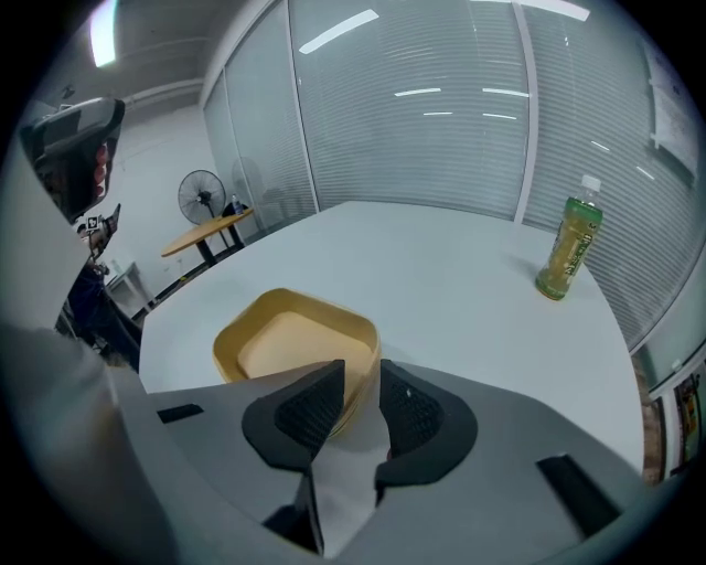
### For this image, determine the depth of the white table at pixel (441, 288). A rough figure will do. Spell it out.
twenty-four centimetres

### Along the viewing direction, how far away is the spot at (415, 275)? A rough figure will do. Spell it out.
twenty-eight centimetres

### What depth does the camera see the spot at (495, 190) at? A rough figure will do. Spell it out.
forty-four centimetres

### distance camera the spot at (284, 146)
A rough figure will do. Spell it out.
eighty-five centimetres

### depth of the spot at (477, 211)
A rough figure will do. Spell it out.
fifty-two centimetres

